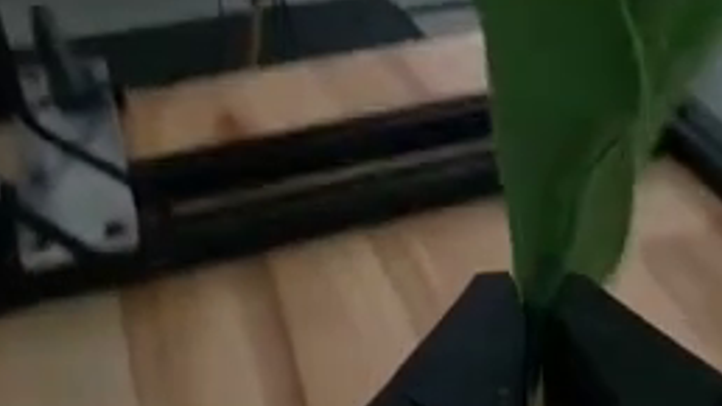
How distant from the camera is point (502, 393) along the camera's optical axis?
0.073 m

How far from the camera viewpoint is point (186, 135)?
517mm

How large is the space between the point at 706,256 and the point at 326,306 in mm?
180

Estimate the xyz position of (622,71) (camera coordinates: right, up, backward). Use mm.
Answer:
(27, 14, -92)

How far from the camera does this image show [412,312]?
400 millimetres

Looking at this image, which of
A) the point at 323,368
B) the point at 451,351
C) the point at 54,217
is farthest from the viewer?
the point at 54,217

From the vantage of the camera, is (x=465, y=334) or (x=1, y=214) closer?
(x=465, y=334)

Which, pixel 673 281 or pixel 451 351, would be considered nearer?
pixel 451 351

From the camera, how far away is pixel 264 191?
462 millimetres

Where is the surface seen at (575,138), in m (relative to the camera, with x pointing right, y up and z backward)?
(0.023, 0.007, -0.097)

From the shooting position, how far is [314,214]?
44.5 cm

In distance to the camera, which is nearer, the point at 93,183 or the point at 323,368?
the point at 323,368

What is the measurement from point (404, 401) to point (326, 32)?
94.74 inches

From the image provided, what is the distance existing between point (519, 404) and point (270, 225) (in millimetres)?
370

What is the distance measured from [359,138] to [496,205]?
0.266 feet

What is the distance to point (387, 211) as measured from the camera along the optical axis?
454 mm

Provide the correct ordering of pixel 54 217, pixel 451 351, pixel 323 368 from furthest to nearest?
pixel 54 217 > pixel 323 368 > pixel 451 351

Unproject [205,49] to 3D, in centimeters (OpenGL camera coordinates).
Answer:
(-39.1, 39.5, -236.0)

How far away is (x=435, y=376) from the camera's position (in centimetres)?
7.6

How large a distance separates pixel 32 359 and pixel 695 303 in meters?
0.282

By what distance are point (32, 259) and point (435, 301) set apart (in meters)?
0.176

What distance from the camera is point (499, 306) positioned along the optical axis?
0.093m

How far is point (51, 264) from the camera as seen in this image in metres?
0.410
